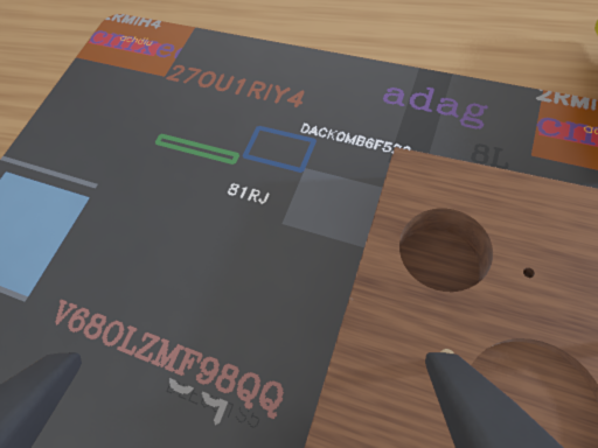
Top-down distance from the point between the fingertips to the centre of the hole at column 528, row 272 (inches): 4
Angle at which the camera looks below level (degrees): 64
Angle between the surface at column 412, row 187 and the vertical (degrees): 90
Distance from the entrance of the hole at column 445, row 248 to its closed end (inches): 1
